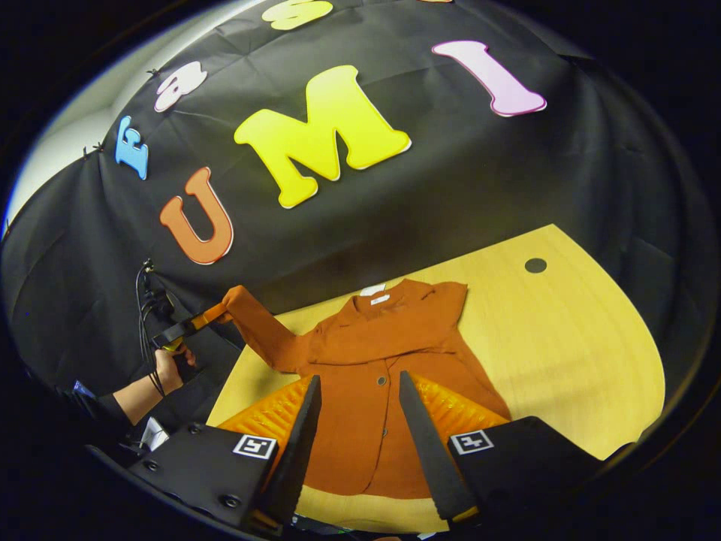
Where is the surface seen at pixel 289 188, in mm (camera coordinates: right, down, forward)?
(-179, -236, 565)

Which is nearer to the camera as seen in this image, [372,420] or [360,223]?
[372,420]

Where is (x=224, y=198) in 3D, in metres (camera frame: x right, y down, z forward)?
(-0.386, -0.235, 0.586)

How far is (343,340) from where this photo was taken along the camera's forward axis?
59.4cm

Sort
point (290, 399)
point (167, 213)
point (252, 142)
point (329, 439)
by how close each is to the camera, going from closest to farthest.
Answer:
point (290, 399), point (329, 439), point (252, 142), point (167, 213)

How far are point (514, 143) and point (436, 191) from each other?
10.04 inches

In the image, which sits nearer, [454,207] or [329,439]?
[329,439]

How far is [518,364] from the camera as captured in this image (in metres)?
0.326

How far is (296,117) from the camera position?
456 mm

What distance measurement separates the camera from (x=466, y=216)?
0.558 meters

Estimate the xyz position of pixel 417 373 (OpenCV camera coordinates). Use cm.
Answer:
(11.2, 22.4, 42.0)

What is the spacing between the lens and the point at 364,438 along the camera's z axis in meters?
0.337

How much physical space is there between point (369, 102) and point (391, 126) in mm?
86

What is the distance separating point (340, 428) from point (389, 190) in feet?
1.938

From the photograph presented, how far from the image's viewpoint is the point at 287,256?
0.683m

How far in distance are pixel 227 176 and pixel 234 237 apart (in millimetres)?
208

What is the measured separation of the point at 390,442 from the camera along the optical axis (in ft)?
1.021

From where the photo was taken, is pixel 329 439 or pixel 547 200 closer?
pixel 329 439

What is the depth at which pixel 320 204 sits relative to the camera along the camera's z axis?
577 millimetres

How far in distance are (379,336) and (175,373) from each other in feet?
1.461

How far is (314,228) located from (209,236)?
0.360 m

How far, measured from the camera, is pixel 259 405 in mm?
99

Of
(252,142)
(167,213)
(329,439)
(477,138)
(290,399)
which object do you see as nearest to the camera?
(290,399)
